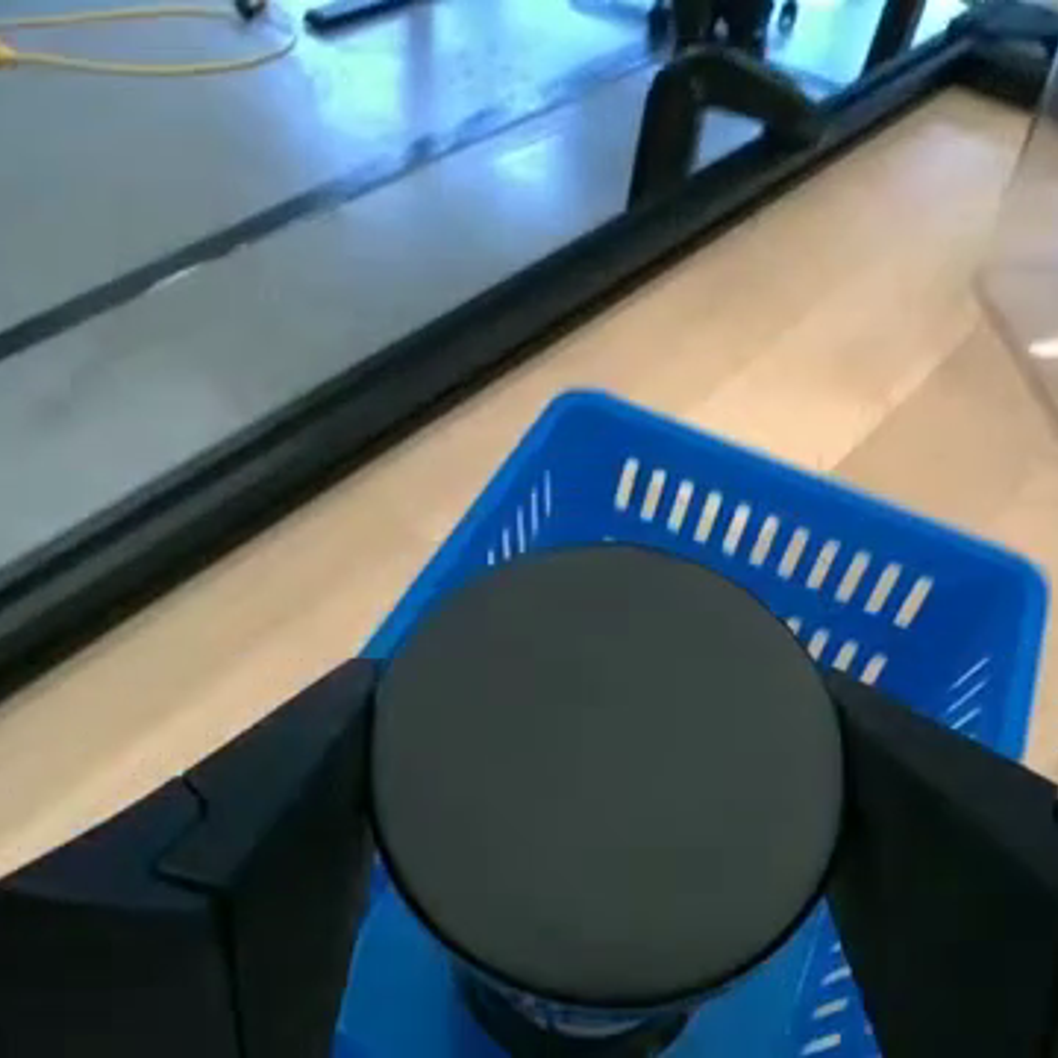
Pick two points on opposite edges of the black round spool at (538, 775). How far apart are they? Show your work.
Physical span ≈ 4.4 cm
Opposite edges: (371, 775), (841, 775)
Apparent span = 841 - 371 = 470 px
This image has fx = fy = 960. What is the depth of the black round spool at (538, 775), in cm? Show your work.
Distance from the camera = focal length · physical span / apparent span = 960 · 4.4 / 470 = 9.0 cm
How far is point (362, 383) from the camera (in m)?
0.281
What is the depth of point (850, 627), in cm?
22.1
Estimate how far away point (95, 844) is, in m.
0.065
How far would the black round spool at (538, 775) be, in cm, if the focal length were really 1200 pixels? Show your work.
Distance from the camera = focal length · physical span / apparent span = 1200 · 4.4 / 470 = 11.2 cm
